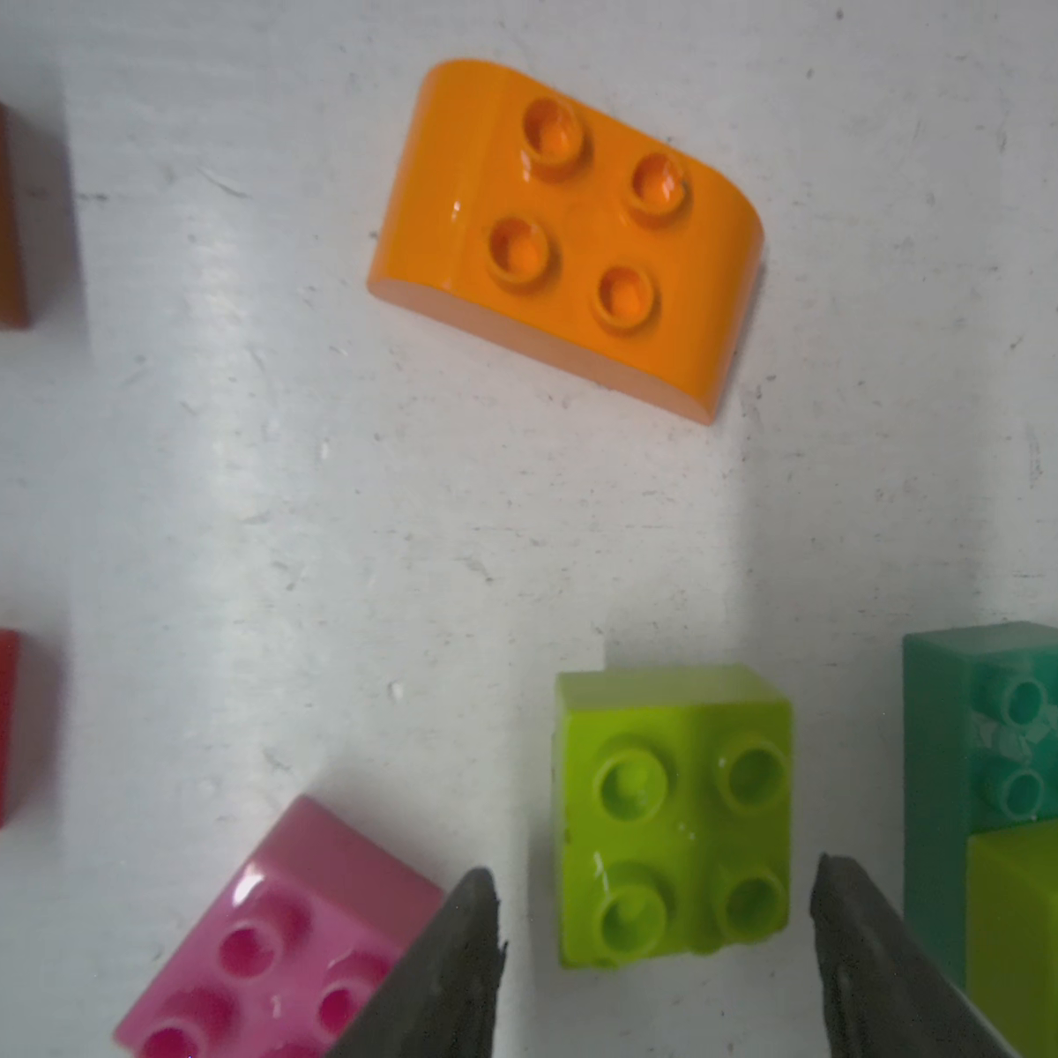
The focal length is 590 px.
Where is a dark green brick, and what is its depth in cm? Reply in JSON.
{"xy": [1016, 725], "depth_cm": 10.8}
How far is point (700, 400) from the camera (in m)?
0.101
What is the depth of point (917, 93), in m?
0.120
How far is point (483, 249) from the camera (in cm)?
8.6
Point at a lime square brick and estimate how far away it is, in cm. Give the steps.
Position in the image: (676, 804)
Opposite edges: (560, 818), (790, 815)
Size in pixels = sqrt((790 - 560)^2 + (818 - 815)^2) = 230 px
Real size: about 3.5 cm
Depth = focal length * real size / size in pixels = 590 * 3.5 / 230 = 9.0 cm
